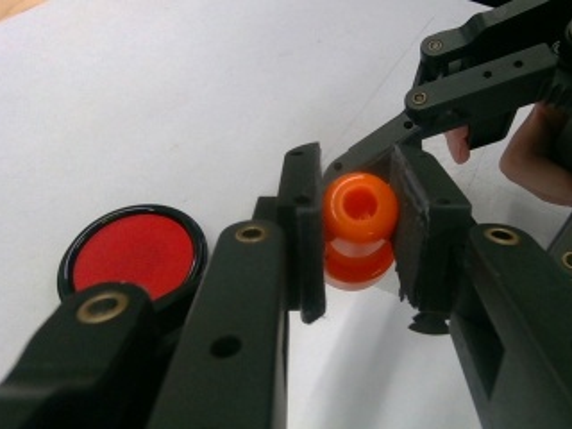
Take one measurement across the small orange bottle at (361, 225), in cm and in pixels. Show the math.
True size ≈ 3.3 cm
Opposite edges: (361, 174), (361, 288)
Size in the image = 288 - 174 = 114 px
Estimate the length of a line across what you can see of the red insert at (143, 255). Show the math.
True size ≈ 5.4 cm
Opposite edges: (81, 248), (191, 261)
Size in the image = √((191 - 81)² + (261 - 248)²) = 111 px
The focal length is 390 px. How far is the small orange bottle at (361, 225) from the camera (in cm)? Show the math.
Depth = focal length · true size / size in the image = 390 · 3.3 / 114 = 11.3 cm
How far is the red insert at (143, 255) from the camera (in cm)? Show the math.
Depth = focal length · true size / size in the image = 390 · 5.4 / 111 = 19.0 cm
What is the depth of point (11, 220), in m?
0.208
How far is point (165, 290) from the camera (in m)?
0.181
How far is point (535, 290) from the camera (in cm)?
6.4
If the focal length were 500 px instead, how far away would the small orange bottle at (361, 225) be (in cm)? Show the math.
Depth = focal length · true size / size in the image = 500 · 3.3 / 114 = 14.5 cm
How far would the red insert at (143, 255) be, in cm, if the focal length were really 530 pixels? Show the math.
Depth = focal length · true size / size in the image = 530 · 5.4 / 111 = 25.8 cm
